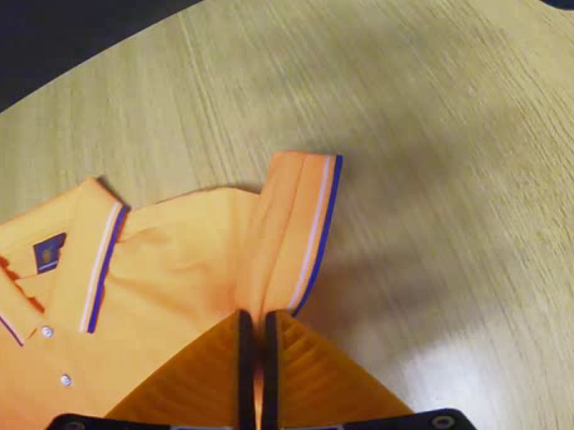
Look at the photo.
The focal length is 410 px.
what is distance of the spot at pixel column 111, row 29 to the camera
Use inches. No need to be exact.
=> 12 inches
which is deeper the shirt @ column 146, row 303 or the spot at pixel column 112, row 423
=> the shirt @ column 146, row 303
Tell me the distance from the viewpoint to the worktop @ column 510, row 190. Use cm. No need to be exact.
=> 21 centimetres
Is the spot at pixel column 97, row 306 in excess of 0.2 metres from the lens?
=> yes
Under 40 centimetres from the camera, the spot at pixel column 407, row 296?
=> yes
